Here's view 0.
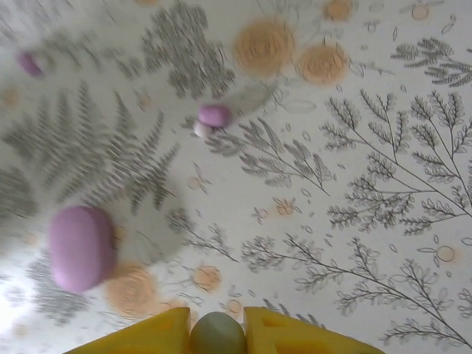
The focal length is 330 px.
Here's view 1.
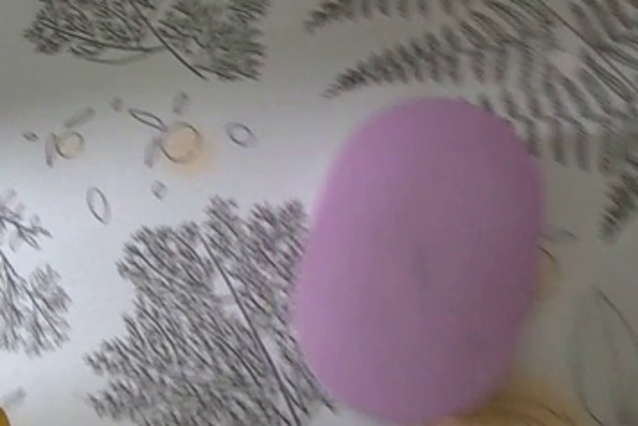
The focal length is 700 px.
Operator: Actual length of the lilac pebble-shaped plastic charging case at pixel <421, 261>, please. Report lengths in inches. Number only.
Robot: 2.3
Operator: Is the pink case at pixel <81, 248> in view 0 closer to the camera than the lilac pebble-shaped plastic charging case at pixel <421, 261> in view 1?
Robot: No
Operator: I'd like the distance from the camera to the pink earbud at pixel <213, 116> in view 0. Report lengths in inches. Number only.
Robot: 8.4
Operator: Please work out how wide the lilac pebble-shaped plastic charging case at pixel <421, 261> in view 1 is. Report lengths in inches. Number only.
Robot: 1.6
